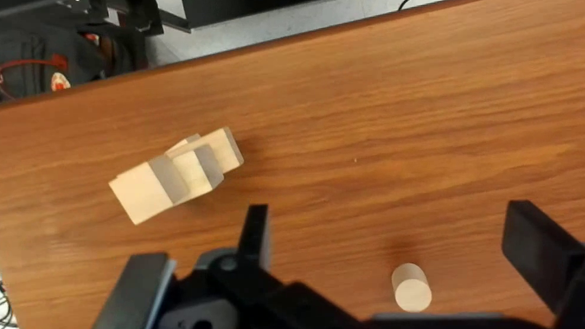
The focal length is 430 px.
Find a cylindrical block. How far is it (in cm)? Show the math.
Pixel: (408, 278)
Edge pixels: (394, 293), (427, 282)
Size in pixels = sqrt((427 - 394)^2 + (293 - 282)^2) = 35 px
Actual size ≈ 2.8 cm
Depth = focal length * actual size / size in pixels = 430 * 2.8 / 35 = 34.4 cm
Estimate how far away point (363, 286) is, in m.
0.389
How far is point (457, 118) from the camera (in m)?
0.350
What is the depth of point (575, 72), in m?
0.333
